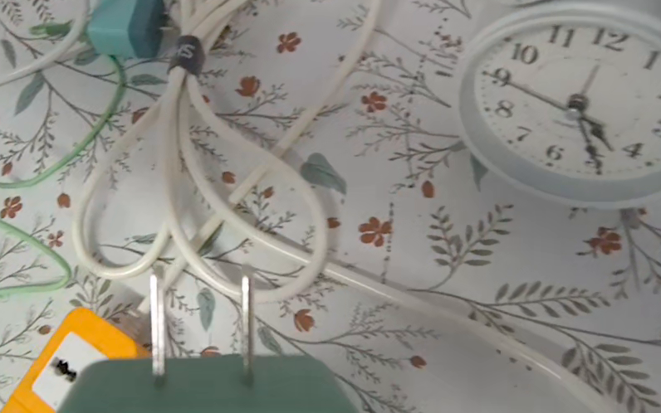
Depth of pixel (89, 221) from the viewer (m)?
Approximately 0.331 m.
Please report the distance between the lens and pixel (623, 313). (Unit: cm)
Approximately 29.3 cm.
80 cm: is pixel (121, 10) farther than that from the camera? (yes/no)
No.
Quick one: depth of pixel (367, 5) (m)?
Approximately 0.392 m.
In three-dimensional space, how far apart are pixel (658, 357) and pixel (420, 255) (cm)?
Approximately 10.8 cm.
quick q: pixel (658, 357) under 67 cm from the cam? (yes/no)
Yes.
